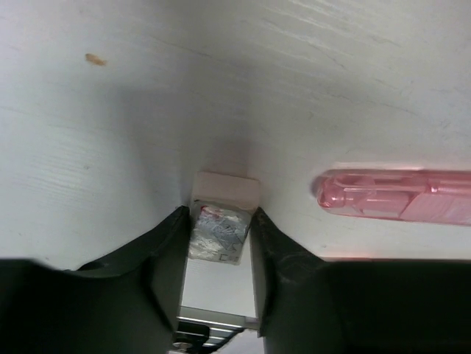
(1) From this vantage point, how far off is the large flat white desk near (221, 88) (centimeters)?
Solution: 10.1 centimeters
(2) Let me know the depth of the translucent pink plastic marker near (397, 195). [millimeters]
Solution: 121 millimeters
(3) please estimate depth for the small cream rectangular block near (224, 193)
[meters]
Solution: 0.128 meters
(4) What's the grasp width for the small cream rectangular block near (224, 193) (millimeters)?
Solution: 13 millimeters
